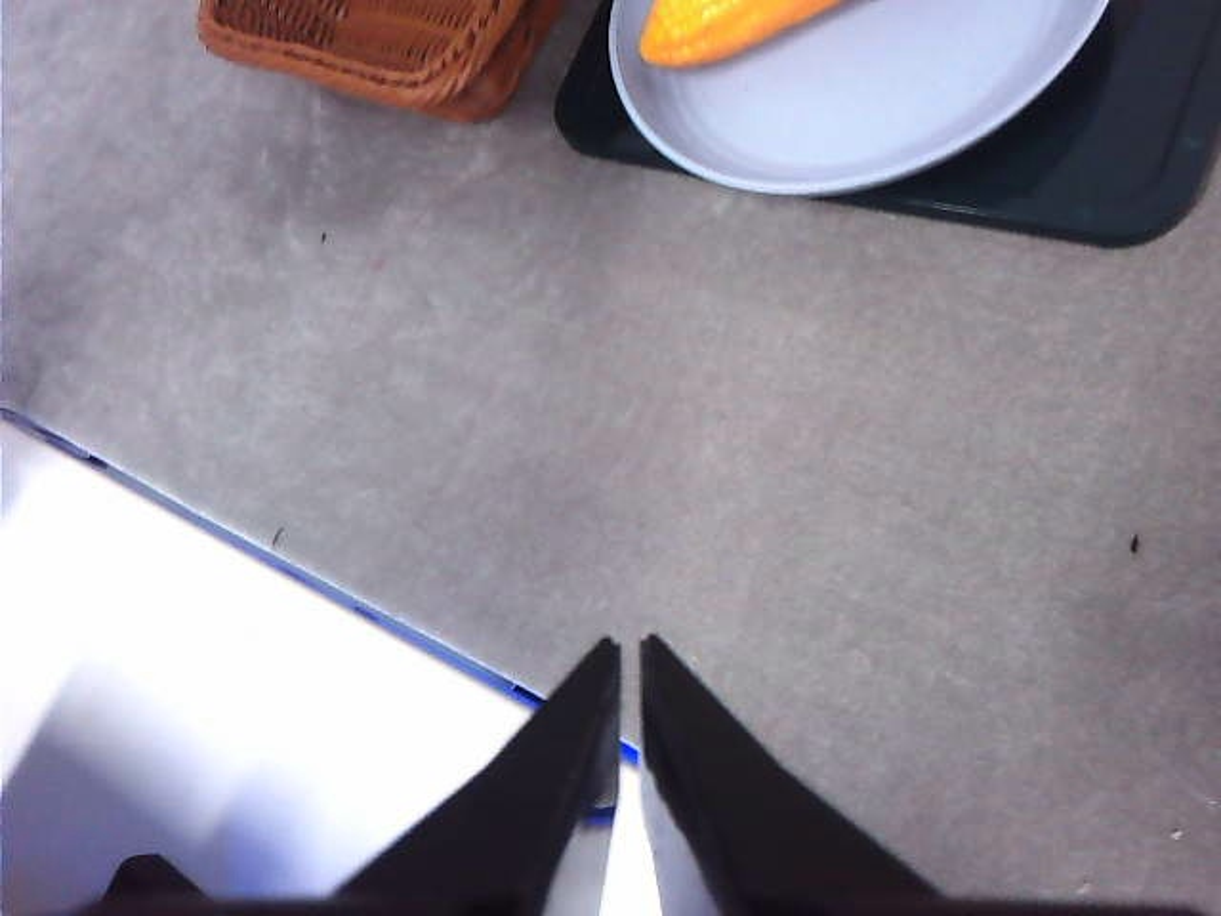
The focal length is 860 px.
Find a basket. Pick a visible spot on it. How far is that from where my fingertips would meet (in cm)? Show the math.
Where the fingertips would meet: pixel (632, 661), depth ≈ 12.3 cm
Basket: pixel (372, 46), depth ≈ 46.3 cm
Forward = object depth - fingertip depth = 46.3 - 12.3 = 34.0 cm
Right of the fingertips ≈ -13.6 cm
Down from the fingertips ≈ -24.9 cm
Total distance = √(forward² + right² + down²) = √(34.0² + (-13.6)² + (-24.9)²) = 44.3 cm
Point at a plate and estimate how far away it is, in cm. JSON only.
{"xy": [859, 105], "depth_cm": 34.8}
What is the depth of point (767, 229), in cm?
35.2
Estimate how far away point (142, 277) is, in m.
0.490
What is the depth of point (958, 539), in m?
0.289
